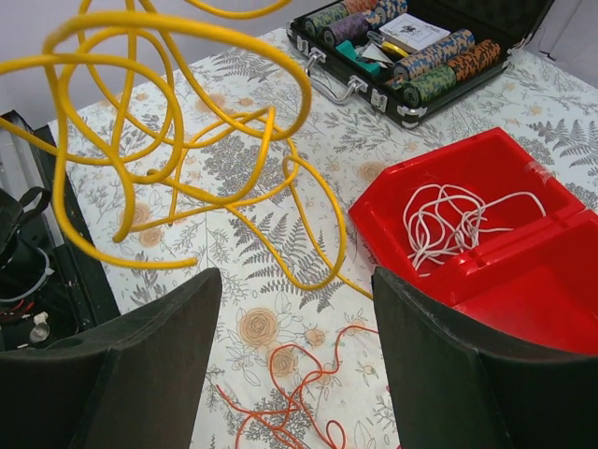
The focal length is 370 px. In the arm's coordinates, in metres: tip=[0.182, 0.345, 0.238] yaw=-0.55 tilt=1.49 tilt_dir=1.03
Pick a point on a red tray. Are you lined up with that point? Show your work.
Red tray: pixel (524, 282)
Spot straight below the gripper: (314, 392)
Error right in the image ≈ 0.215 m
Error up in the image ≈ 0.100 m
Image right, in the arm's axes = (cos(yaw), sin(yaw)) = (cos(-0.55), sin(-0.55)) = (0.853, -0.523)
Image up, in the arm's axes = (-sin(yaw), cos(yaw)) = (0.523, 0.853)
Move = error right * image right + error up * image up = 0.215 * (0.853, -0.523) + 0.100 * (0.523, 0.853) = (0.236, -0.027) m
Goal = tip + move = (0.182, 0.345) + (0.236, -0.027) = (0.418, 0.318) m
Length of the move = sqrt(0.236^2 + (-0.027)^2) = 0.238 m
Lined up (within 0.02 m)? 0.238 >= 0.02, so no
